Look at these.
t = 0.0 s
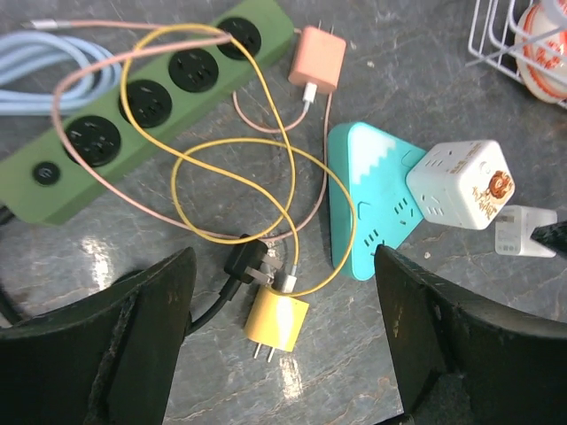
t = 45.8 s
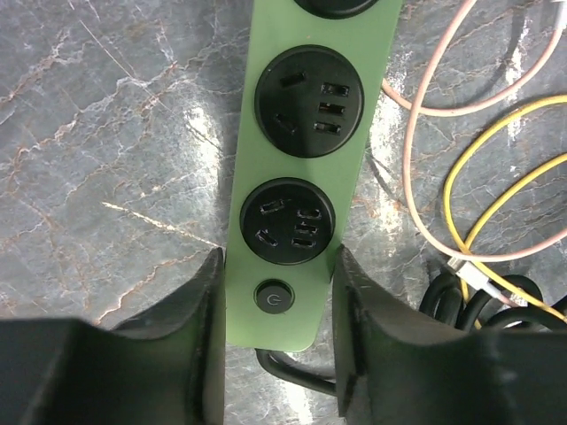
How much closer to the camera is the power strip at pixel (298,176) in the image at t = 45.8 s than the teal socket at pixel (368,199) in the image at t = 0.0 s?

0.167 m

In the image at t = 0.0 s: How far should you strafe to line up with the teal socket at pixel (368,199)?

0.069 m right

